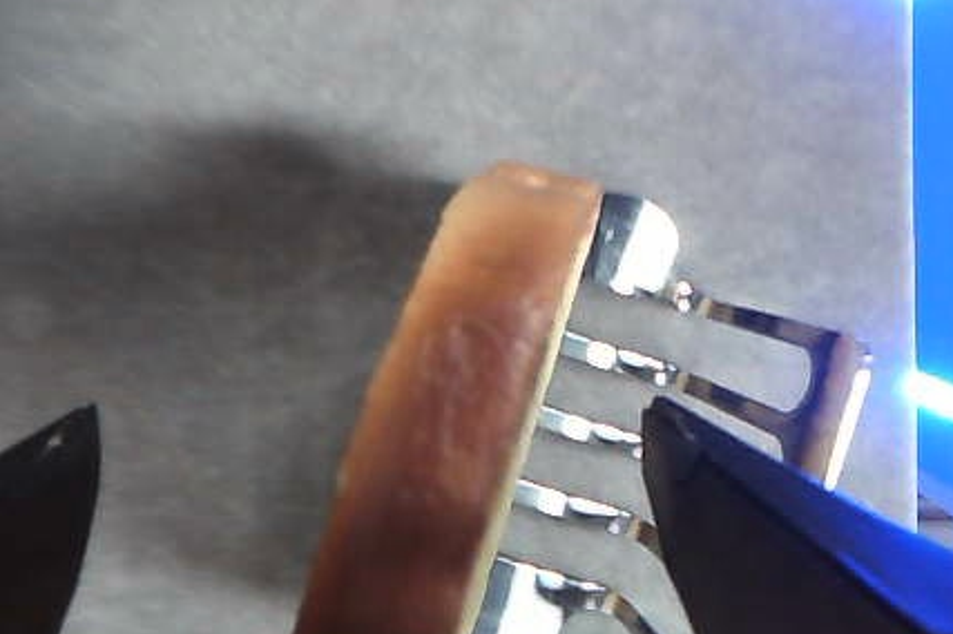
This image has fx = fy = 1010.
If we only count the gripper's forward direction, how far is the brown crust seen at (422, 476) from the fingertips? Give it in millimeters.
12
